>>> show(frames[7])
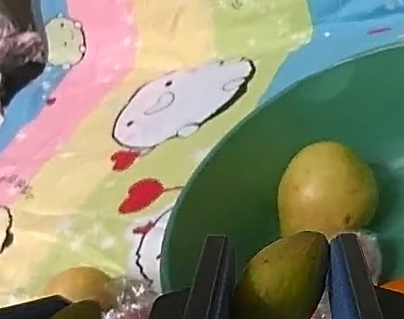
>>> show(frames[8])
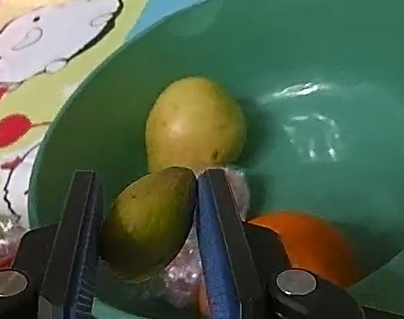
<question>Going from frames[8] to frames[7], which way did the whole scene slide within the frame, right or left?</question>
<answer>Right</answer>
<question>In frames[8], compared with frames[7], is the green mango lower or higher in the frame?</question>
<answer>Higher</answer>
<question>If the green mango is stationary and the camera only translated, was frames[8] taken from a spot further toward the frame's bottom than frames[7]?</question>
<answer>Yes</answer>
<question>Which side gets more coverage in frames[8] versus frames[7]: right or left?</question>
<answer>Right</answer>
